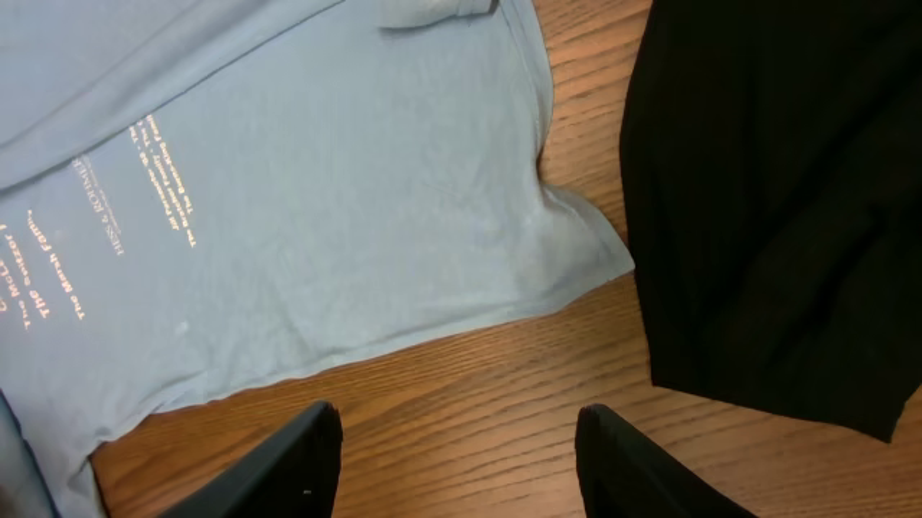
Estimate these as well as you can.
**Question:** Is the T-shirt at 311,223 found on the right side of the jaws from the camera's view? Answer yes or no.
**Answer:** No

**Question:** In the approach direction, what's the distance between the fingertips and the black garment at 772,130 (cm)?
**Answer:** 15.3 centimeters

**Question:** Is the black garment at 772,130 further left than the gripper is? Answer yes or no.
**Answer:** No

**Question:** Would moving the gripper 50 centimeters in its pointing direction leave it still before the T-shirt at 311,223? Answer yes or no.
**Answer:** No

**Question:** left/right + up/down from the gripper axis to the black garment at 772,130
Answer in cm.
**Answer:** 14.8 centimeters to the right, then 3.5 centimeters up

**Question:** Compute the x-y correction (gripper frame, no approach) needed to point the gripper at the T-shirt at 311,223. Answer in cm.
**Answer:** 9.2 centimeters to the left, then 3.2 centimeters down

